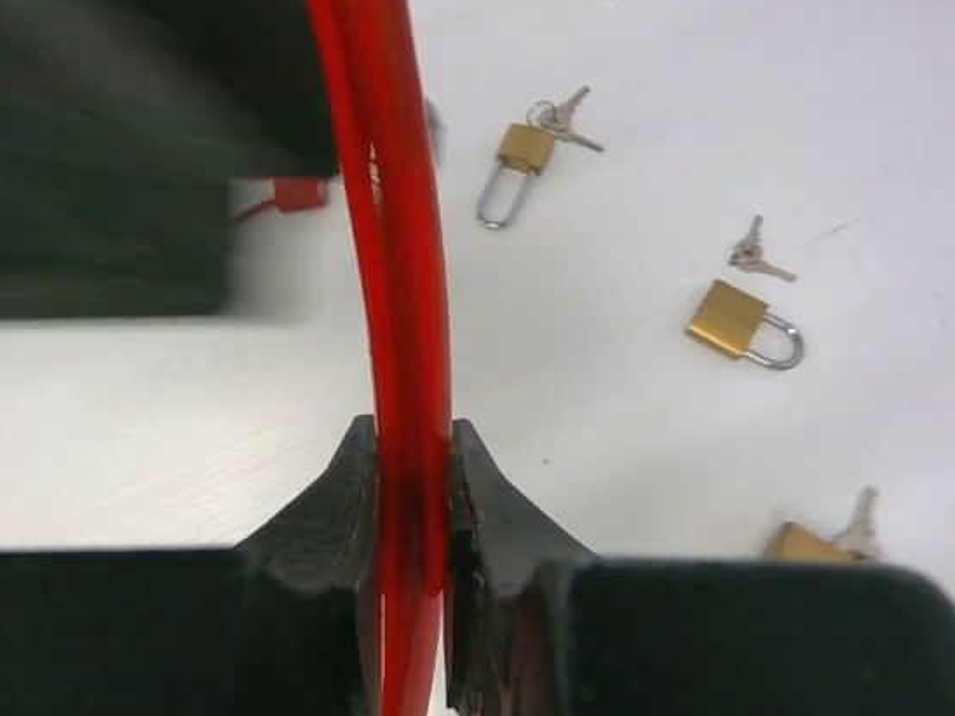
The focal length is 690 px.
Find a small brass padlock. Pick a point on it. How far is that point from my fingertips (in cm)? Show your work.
Where the fingertips would meet: at (417, 436), depth ≈ 14.9 cm
Small brass padlock: at (725, 321), depth ≈ 36.4 cm
Forward = object depth − fingertip depth = 36.4 − 14.9 = 21.5 cm
Right of the fingertips ≈ 16.4 cm
Down from the fingertips ≈ -3.4 cm
Total distance = √(forward² + right² + down²) = √(21.5² + 16.4² + (-3.4)²) = 27.3 cm
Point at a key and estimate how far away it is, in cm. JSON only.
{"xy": [858, 539], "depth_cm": 32.4}
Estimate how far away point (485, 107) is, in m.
0.45
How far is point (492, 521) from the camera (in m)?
0.09
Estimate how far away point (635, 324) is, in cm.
38.0
